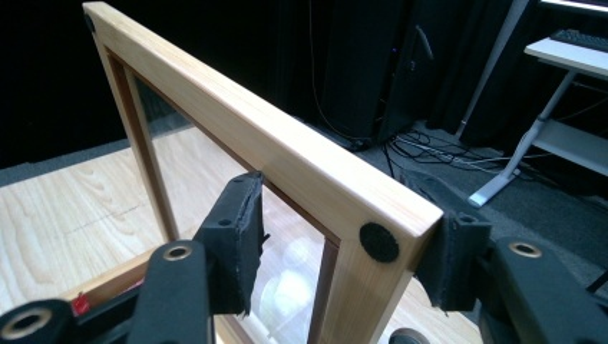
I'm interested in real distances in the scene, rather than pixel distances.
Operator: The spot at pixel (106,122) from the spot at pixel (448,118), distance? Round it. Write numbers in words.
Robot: One hundred ninety-three centimetres
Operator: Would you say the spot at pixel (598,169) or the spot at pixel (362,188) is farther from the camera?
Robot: The spot at pixel (598,169)
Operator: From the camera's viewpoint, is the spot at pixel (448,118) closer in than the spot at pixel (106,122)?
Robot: No
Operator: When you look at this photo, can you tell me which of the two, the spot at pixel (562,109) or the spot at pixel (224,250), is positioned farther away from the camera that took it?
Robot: The spot at pixel (562,109)
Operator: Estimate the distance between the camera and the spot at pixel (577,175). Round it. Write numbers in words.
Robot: One hundred sixty-three centimetres
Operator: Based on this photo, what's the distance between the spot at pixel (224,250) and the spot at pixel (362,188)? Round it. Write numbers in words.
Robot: Four centimetres
